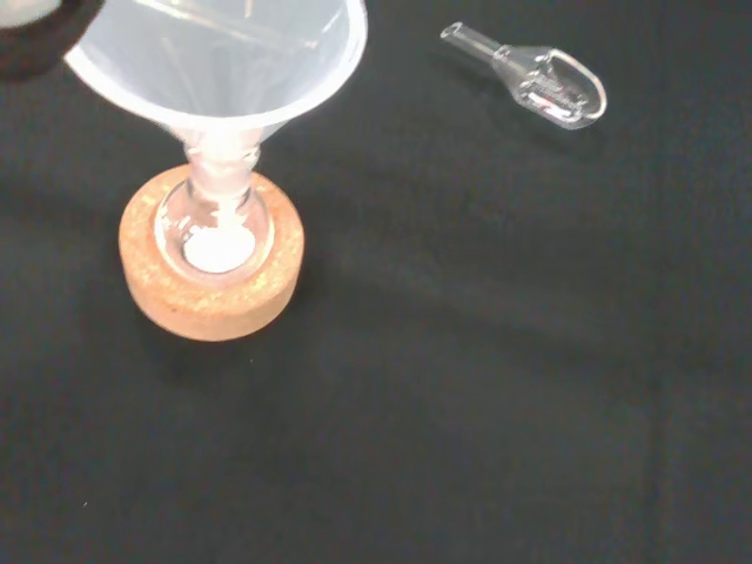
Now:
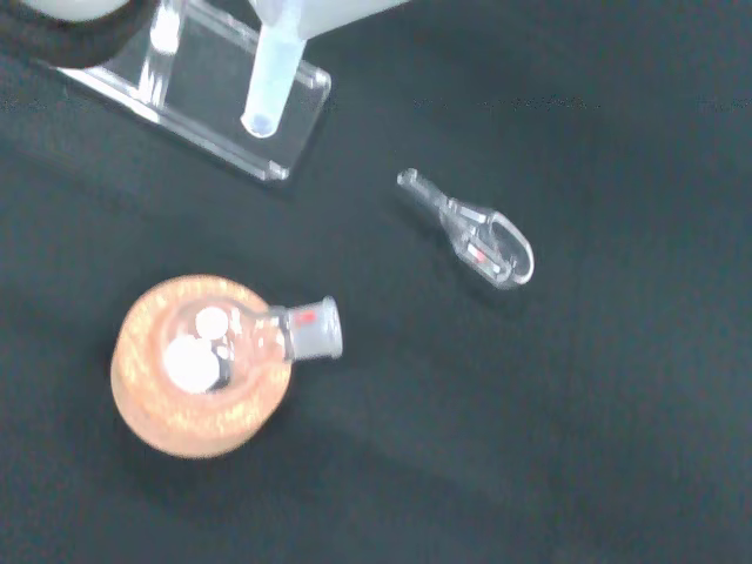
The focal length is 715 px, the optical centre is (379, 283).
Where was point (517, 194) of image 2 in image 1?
[578, 29]
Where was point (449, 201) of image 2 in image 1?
[501, 48]
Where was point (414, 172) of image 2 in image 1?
[458, 24]
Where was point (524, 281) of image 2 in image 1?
[597, 116]
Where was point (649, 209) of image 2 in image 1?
[734, 22]
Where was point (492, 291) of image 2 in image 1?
[562, 134]
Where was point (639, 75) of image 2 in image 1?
out of view
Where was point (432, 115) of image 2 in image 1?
out of view
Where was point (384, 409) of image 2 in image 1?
[458, 268]
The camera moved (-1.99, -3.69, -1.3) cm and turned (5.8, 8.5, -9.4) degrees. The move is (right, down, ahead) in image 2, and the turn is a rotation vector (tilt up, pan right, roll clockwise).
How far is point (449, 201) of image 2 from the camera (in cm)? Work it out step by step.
Same point in image 1: (501, 48)
Lens distortion: small
Corrected for the turn = (501, 48) rotated by (-5.8, -8.5, 9.4) degrees = (422, 142)
Parallax in y = 142 - 201 = -59 px
Pixels from centre = 142 - 283 = -141 px
Depth = (focal length * move down - pixels from centre * move ahead) / parallax = (715 * (-3.69) - (-141) * (-1.3)) / (-59) = (-2638.35 - 183.3) / (-59) = -2821.65 / (-59) = 47.8 cm
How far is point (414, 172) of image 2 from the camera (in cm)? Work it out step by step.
Same point in image 1: (458, 24)
Lens distortion: small
Corrected for the turn = (458, 24) rotated by (-5.8, -8.5, 9.4) degrees = (385, 112)
Parallax in y = 112 - 172 = -60 px
Pixels from centre = 112 - 283 = -171 px
Depth = (focal length * move down - pixels from centre * move ahead) / parallax = (715 * (-3.69) - (-171) * (-1.3)) / (-60) = (-2638.35 - 222.3) / (-60) = -2860.65 / (-60) = 47.7 cm
